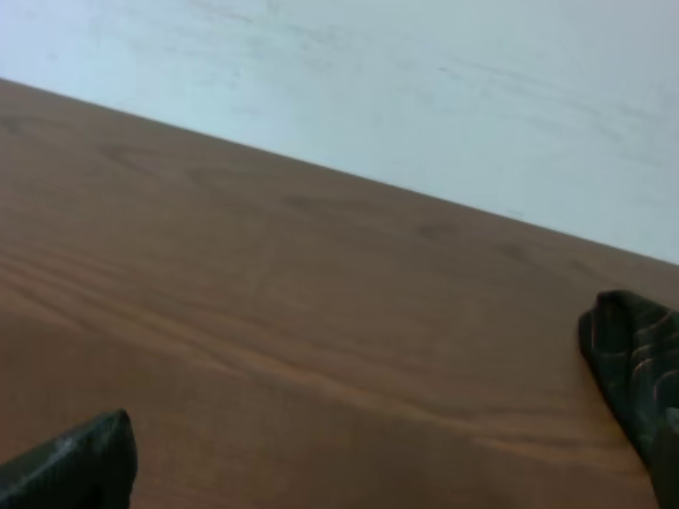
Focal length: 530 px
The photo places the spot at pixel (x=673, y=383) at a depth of 0.333 m.
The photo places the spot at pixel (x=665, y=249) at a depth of 0.578 m.
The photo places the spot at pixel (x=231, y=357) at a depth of 0.342 m.
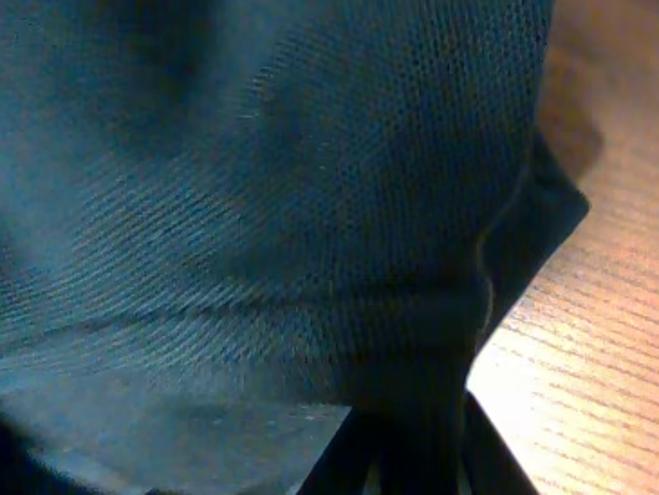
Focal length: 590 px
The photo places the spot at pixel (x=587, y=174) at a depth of 0.156 m.
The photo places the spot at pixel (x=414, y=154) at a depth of 0.139 m.
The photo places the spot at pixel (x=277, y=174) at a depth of 0.151 m.
